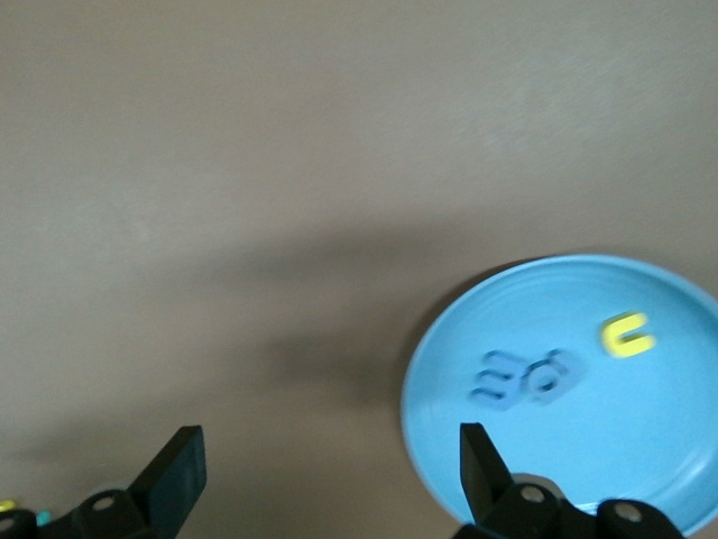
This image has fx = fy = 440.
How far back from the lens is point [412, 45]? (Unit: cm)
It's roughly 25.3 centimeters from the lens.
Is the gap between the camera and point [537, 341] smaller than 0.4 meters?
Yep
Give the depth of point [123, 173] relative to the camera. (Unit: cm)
Roughly 30.4 centimeters.
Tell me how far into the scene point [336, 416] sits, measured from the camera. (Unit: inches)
About 12.3 inches.
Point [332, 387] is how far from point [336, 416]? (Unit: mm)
About 22 millimeters apart.
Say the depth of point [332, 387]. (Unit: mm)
About 307 millimeters from the camera.
